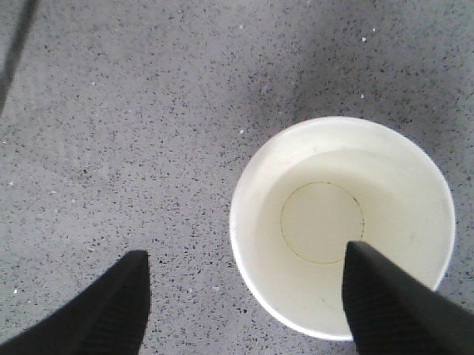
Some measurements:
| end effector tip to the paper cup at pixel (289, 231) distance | 16.6cm. |
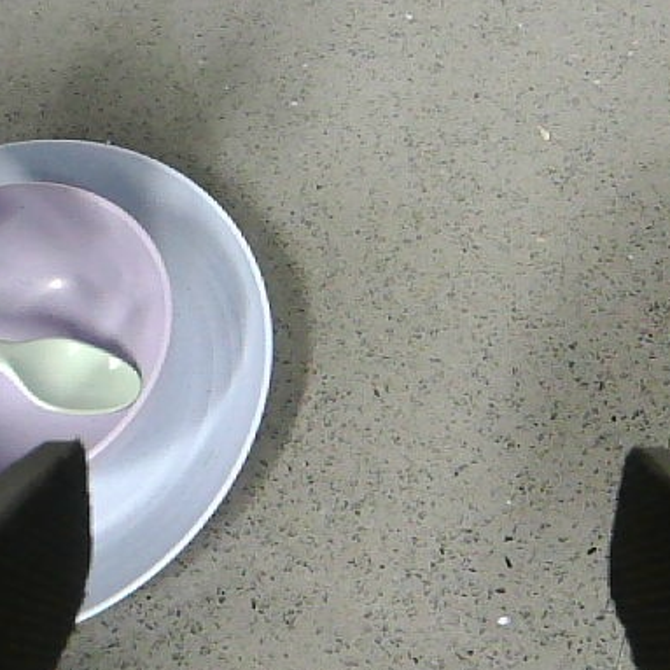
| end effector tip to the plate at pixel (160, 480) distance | 26.6cm. |
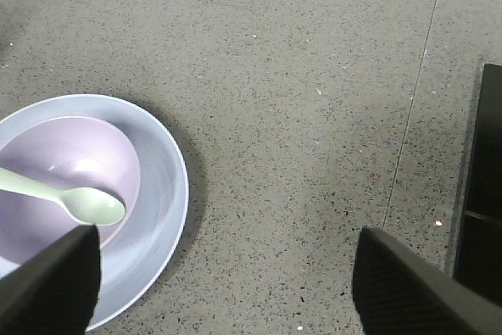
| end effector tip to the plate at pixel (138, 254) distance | 26.9cm. |
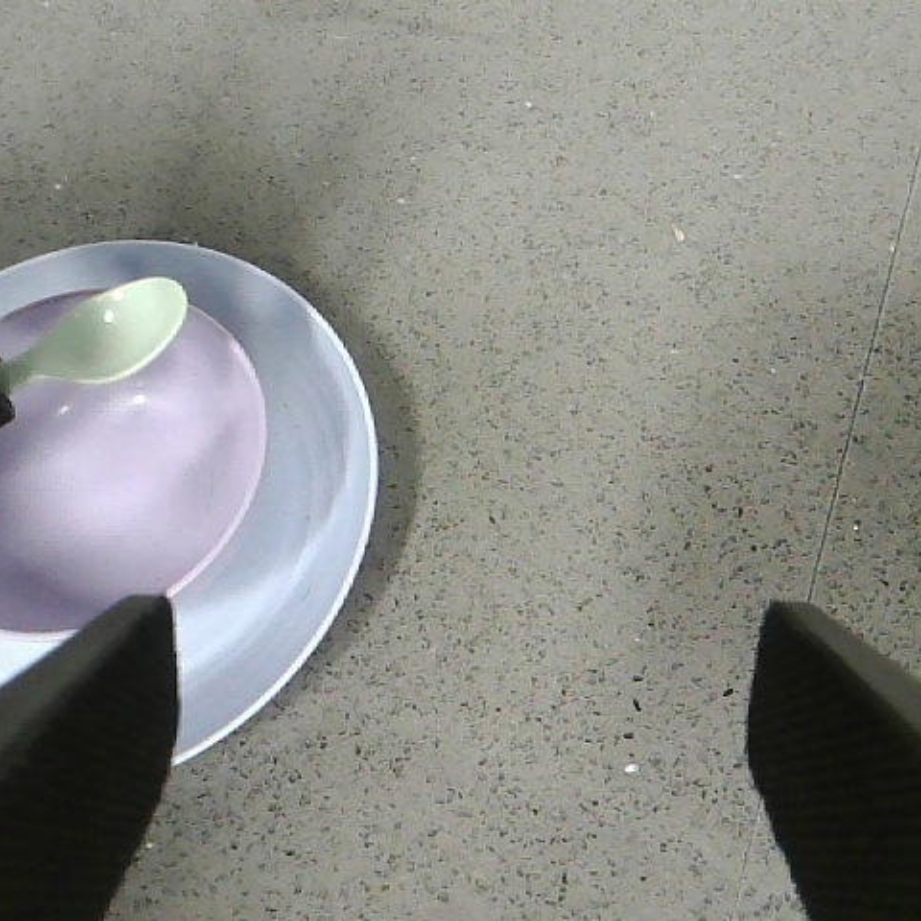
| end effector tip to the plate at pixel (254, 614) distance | 26.3cm. |
